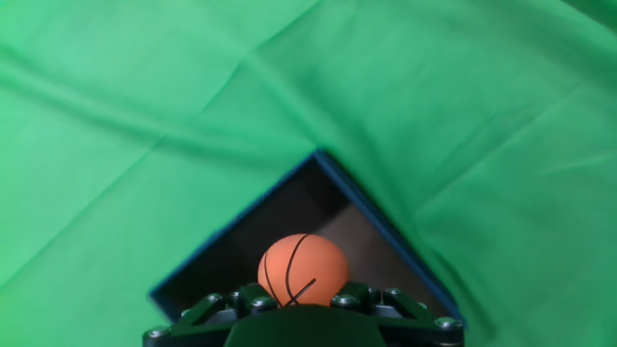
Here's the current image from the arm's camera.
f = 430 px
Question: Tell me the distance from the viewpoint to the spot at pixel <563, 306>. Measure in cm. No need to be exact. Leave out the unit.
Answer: 34

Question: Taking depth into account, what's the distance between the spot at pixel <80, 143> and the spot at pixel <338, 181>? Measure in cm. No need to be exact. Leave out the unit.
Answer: 22

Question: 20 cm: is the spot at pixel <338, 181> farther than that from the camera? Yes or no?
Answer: yes

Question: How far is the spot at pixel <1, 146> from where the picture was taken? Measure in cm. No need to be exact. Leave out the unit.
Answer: 37

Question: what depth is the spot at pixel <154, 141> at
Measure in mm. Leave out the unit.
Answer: 362

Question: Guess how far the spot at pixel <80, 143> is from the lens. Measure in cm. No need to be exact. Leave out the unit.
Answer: 37

